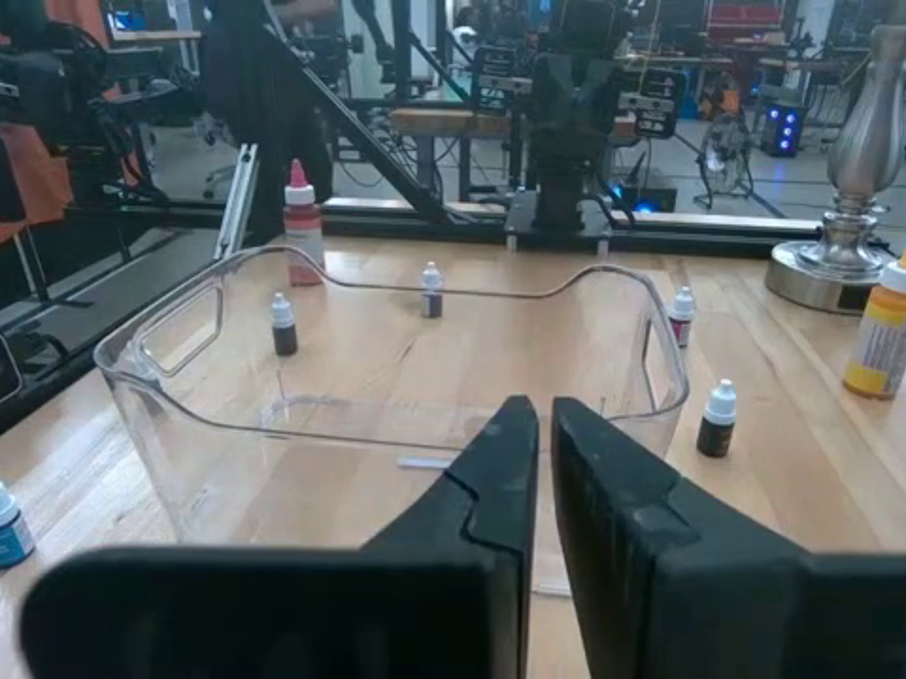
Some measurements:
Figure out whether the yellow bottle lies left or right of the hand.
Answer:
right
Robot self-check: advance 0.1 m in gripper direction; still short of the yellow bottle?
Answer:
yes
